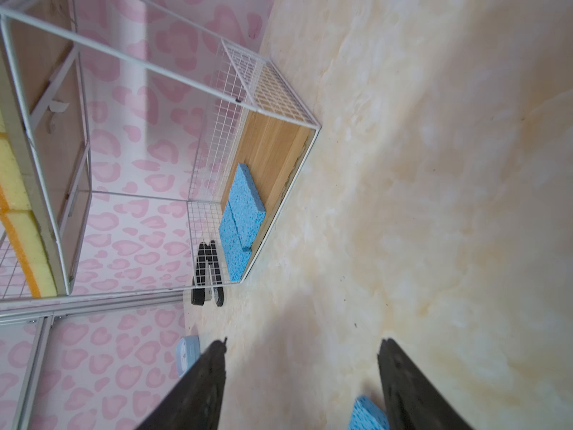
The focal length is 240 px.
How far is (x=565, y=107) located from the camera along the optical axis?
0.111m

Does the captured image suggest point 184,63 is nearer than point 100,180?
Yes

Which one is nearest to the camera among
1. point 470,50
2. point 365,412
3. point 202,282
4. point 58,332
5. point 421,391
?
point 421,391

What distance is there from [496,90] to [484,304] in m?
0.120

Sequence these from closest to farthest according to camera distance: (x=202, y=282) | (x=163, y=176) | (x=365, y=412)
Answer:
(x=365, y=412)
(x=202, y=282)
(x=163, y=176)

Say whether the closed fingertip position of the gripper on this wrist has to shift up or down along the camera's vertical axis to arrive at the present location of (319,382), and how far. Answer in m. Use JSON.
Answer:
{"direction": "down", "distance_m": 0.119}

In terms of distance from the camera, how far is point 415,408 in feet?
0.204

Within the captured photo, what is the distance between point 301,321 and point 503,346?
0.661 feet

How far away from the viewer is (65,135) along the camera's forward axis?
293mm

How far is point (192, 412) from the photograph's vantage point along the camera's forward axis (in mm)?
68

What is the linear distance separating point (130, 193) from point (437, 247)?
0.676 metres

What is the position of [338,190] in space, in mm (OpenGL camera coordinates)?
(56, 23, -248)

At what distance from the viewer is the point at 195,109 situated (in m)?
0.523

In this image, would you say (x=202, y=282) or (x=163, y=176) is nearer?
(x=202, y=282)

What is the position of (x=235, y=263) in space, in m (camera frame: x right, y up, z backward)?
(-0.084, -0.077, -0.413)

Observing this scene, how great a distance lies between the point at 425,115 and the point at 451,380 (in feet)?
0.565

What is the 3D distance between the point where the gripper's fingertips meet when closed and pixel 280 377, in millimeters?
283

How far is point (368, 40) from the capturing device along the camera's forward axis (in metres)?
0.223

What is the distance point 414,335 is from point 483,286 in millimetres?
61

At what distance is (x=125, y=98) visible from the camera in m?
0.474

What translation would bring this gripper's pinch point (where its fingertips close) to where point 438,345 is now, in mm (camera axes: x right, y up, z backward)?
(99, -33, -64)

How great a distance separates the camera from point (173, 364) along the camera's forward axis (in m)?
0.881

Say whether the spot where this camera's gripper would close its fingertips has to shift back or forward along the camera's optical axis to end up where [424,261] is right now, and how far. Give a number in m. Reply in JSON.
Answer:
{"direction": "forward", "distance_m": 0.075}

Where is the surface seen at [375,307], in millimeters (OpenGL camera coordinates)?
(77, -75, -203)

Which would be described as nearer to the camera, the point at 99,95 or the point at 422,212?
the point at 422,212

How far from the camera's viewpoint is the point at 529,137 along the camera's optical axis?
12.2cm

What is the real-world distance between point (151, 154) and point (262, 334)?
44.5cm
